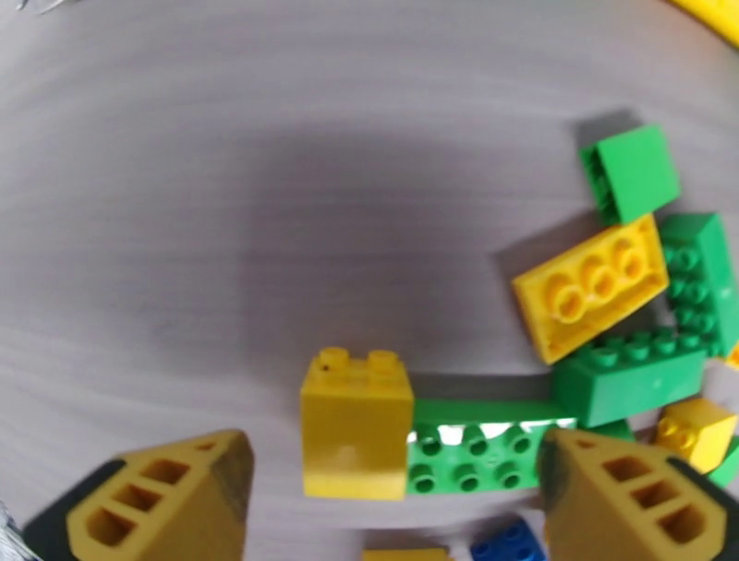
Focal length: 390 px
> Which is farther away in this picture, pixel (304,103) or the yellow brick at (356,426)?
Pixel (304,103).
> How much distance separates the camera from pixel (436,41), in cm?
12.3 centimetres.
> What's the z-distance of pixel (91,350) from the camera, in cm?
12.5 centimetres.
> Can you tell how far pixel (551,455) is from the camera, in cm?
8.4 centimetres.
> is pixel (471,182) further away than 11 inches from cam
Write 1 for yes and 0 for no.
0
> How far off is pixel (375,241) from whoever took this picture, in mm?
128 millimetres.
